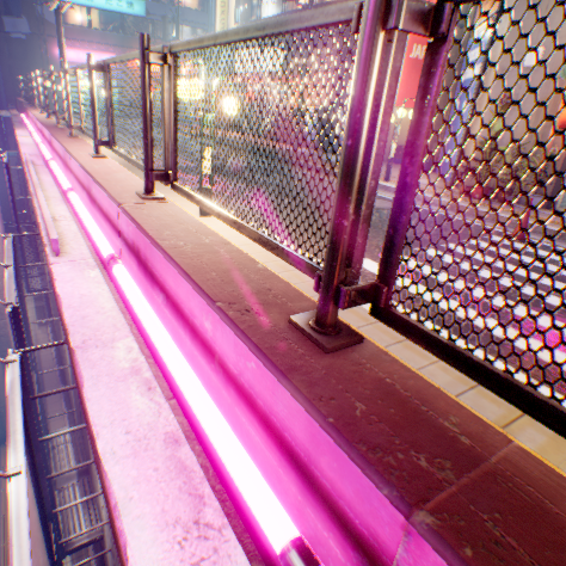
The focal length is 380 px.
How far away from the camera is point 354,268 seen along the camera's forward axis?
5.57 ft

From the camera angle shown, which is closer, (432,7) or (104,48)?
(432,7)

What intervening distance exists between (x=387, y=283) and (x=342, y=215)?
0.35 metres

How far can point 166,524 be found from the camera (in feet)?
5.28

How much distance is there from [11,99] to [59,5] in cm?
2791

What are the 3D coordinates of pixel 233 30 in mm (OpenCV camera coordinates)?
(-292, -1467, 2146)

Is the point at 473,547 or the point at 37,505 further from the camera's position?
the point at 37,505

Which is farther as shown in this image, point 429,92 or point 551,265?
point 551,265

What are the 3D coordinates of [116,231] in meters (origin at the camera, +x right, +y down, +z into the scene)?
(-1.51, -0.47, 3.34)

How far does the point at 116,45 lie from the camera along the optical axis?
32855mm

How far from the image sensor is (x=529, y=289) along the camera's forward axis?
5.65 m

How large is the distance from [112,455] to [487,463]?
5.35ft

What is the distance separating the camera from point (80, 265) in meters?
3.76

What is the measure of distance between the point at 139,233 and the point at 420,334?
2.05 metres

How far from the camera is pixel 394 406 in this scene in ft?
4.20

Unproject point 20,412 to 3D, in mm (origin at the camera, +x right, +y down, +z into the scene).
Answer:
(-1945, 953, 2762)

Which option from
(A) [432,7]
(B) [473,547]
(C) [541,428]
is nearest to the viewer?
(B) [473,547]

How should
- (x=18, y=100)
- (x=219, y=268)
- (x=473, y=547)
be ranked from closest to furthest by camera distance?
(x=473, y=547) → (x=219, y=268) → (x=18, y=100)

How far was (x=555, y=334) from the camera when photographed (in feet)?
14.7

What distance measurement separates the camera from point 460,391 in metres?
3.03

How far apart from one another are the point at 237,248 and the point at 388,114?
4.24 feet

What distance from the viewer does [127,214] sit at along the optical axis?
2943mm

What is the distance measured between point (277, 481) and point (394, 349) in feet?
7.27
